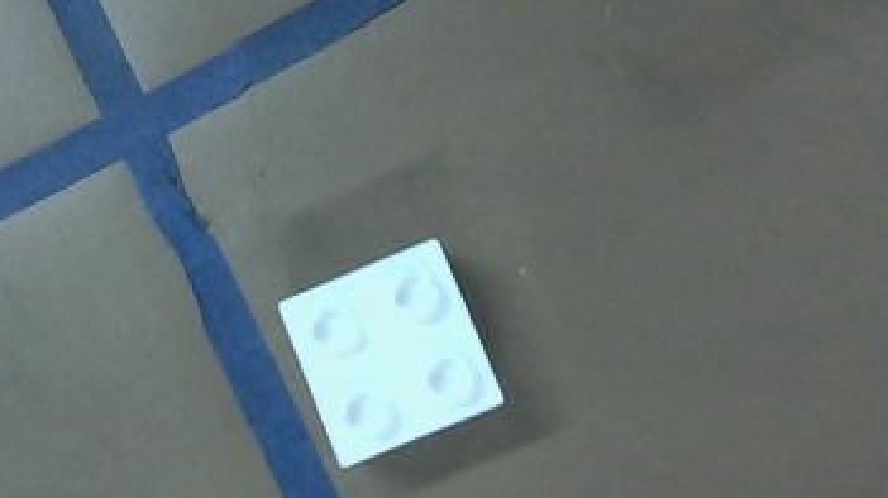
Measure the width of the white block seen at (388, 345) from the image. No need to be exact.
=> 3 cm
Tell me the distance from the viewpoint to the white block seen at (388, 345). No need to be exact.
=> 21 cm
